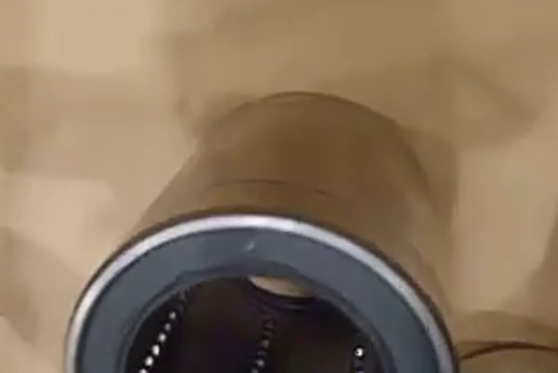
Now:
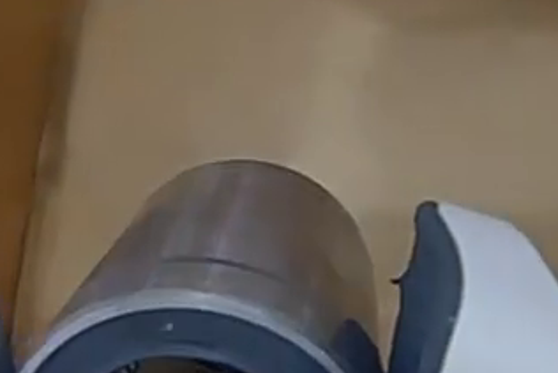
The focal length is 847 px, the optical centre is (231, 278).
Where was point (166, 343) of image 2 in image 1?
moved
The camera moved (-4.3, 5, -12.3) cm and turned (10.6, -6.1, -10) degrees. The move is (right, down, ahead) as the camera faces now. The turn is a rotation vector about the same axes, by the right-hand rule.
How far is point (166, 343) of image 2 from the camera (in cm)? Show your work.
In image 1: it moved, so can't triangulate
Depth by eye ≈ 10.3 cm
